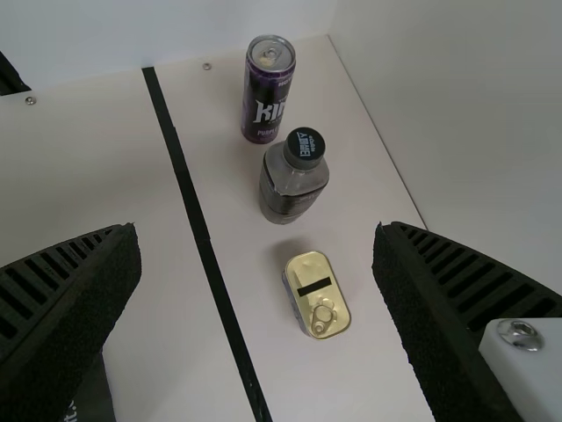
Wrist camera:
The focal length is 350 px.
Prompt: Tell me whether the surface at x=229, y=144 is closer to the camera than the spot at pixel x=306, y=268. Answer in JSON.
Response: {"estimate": false}

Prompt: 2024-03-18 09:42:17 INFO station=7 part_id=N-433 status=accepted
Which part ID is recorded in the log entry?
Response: N-433

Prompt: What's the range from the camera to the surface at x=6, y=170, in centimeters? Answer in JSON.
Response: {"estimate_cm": 44.7}

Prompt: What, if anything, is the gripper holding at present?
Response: Nothing

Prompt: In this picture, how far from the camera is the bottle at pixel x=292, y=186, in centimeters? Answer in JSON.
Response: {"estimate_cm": 36.4}

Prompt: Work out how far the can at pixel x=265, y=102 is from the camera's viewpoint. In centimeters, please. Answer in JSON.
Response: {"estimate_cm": 42.1}

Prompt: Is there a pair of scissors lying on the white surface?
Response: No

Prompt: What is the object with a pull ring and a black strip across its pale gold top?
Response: A tin can

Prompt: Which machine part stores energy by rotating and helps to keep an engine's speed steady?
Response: A flywheel

